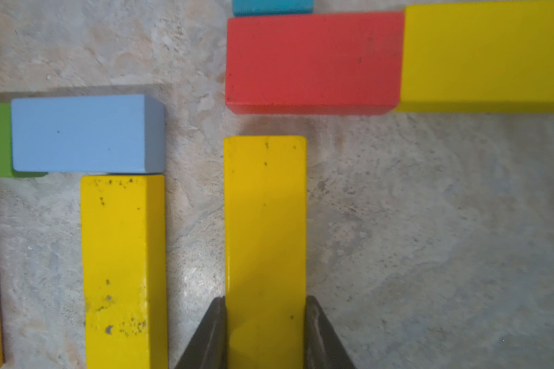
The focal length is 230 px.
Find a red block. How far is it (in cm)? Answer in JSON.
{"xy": [308, 64], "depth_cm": 8.2}
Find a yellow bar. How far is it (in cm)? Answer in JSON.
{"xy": [248, 182], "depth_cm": 8.2}
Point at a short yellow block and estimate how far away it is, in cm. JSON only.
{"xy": [513, 55], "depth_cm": 7.5}
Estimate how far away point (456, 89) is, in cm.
7.7
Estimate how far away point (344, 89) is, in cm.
8.1
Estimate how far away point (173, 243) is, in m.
0.107
